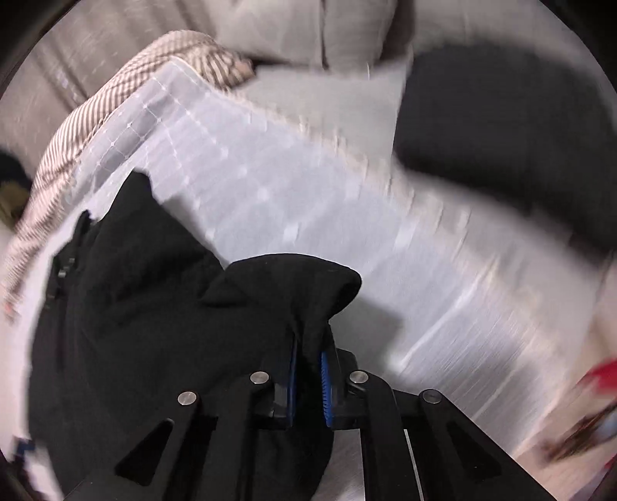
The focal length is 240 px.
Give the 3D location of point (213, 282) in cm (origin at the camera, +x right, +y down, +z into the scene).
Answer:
(-7.4, 1.2, 16.8)

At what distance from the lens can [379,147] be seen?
0.686ft

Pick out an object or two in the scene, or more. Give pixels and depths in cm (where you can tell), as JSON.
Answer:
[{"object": "bedspread", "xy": [309, 200], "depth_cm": 19.4}, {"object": "jacket", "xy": [154, 308], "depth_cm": 16.9}, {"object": "striped blanket", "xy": [115, 97]}]

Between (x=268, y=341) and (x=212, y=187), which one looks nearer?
(x=268, y=341)

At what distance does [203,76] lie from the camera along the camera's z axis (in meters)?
0.380

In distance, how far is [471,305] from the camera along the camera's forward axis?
0.404 ft

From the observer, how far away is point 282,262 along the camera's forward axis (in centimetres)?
12.8

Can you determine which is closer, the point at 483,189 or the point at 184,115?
the point at 483,189

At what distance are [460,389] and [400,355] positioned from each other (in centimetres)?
4.5

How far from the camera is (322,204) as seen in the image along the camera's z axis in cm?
18.8

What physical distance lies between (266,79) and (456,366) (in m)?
0.588

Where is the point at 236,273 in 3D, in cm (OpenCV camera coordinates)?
(-4.7, 0.5, 14.7)

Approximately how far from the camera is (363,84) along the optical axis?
293 mm

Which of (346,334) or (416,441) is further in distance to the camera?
(346,334)

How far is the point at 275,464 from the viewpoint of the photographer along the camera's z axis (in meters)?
0.103

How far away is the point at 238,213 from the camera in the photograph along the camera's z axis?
0.209 metres

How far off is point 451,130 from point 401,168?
0.060 m

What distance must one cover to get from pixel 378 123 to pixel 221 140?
0.707ft
